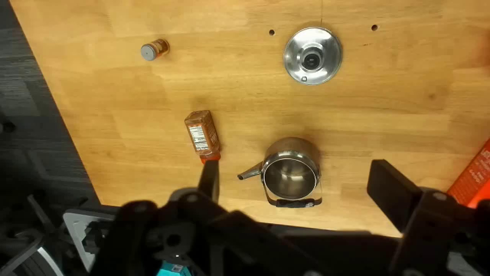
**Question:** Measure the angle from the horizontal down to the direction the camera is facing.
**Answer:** 57 degrees.

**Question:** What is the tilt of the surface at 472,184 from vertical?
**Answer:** 4 degrees.

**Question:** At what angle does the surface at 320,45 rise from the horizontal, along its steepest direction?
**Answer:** 13 degrees.

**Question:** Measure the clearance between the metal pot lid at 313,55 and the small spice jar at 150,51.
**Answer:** 212 millimeters.

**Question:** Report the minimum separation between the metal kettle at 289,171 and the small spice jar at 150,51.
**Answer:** 257 millimeters.

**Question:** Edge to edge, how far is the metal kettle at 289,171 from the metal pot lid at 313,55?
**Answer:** 108 millimeters.

